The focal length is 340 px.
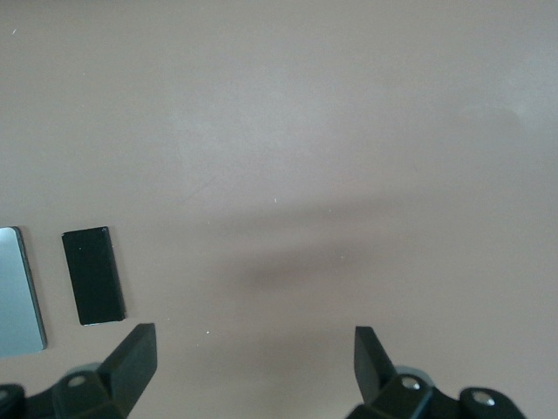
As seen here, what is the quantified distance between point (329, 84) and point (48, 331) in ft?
2.005

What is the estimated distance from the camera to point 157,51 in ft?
1.674

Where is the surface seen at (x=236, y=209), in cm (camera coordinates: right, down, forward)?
(-7.1, -0.3, 54.3)

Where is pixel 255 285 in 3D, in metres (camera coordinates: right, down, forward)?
(-0.043, 0.124, 0.559)

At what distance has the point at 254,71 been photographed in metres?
0.518

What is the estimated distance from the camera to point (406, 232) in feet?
1.829

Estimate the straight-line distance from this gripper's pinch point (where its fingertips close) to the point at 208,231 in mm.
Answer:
397

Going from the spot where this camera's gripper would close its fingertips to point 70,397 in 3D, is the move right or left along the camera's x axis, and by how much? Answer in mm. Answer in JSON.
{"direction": "left", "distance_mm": 51}

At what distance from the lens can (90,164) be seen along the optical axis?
0.527 m

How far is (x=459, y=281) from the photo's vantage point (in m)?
0.571

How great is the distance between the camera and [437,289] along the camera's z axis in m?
0.571

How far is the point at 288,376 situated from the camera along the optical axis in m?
0.580

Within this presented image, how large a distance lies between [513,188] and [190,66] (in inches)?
21.90

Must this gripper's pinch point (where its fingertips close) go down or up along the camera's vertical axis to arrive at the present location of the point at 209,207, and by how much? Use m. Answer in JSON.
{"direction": "up", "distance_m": 0.065}

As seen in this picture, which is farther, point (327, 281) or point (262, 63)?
point (327, 281)

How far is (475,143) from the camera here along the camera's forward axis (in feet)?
1.784

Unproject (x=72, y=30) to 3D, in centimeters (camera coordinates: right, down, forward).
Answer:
(-31.3, -27.0, 50.3)

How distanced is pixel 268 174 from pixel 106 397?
0.448 m

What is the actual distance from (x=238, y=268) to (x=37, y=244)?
32.5cm

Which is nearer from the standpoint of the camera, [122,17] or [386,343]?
[122,17]

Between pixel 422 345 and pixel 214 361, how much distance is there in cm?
36.0

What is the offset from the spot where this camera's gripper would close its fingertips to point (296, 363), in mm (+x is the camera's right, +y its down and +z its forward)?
(36, 203, 414)

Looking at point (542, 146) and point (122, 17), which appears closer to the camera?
point (122, 17)

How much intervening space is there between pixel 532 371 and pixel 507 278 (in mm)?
180

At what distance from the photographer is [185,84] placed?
1.697 ft
